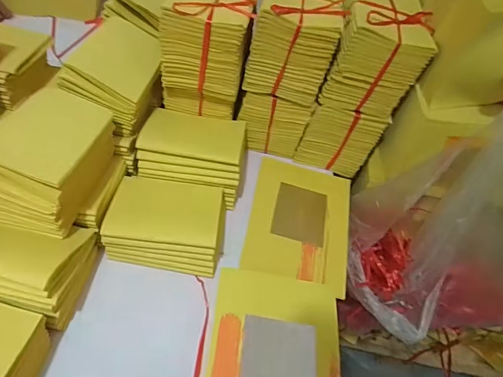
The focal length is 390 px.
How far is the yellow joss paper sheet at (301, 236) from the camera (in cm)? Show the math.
Opposite edges: (315, 169), (292, 277)
Real span ≈ 18.3 cm
Apparent span = √((315 − 292)² + (277 − 169)²) = 110 px
Depth = focal length × real span / apparent span = 390 × 18.3 / 110 = 64.9 cm
